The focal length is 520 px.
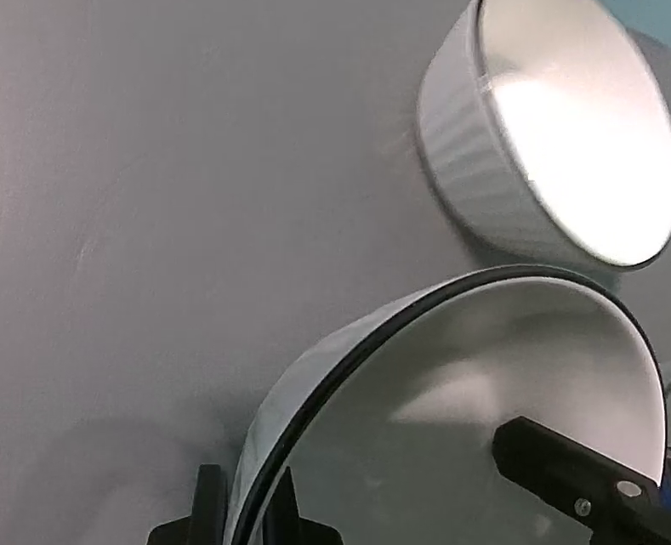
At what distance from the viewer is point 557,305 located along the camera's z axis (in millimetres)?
120

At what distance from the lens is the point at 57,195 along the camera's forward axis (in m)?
0.141

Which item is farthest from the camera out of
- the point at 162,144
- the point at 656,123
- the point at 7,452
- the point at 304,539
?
the point at 656,123

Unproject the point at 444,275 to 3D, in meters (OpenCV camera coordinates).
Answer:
(0.041, 0.000, 0.195)

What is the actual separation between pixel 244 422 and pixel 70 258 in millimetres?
75

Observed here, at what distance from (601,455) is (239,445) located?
108 mm

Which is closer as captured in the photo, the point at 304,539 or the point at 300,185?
the point at 304,539

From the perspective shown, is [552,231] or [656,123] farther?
[656,123]

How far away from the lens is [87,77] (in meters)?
0.149

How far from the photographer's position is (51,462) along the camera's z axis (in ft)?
0.432

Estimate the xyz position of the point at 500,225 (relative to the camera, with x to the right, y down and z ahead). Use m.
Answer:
(0.056, -0.017, 0.172)

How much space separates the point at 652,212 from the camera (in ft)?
0.577

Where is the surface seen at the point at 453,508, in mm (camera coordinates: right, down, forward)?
(38, 69, 143)

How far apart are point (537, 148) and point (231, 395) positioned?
0.537 feet

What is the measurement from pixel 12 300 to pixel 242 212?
0.077 meters

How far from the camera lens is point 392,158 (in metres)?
0.191

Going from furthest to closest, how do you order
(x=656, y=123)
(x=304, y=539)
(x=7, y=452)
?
(x=656, y=123)
(x=7, y=452)
(x=304, y=539)

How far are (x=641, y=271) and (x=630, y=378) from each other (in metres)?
0.166

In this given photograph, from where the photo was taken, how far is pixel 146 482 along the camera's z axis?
0.143 metres

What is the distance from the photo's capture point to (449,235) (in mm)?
198

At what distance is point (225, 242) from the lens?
162 mm

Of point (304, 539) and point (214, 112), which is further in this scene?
point (214, 112)

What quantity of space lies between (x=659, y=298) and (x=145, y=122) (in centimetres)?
27.5
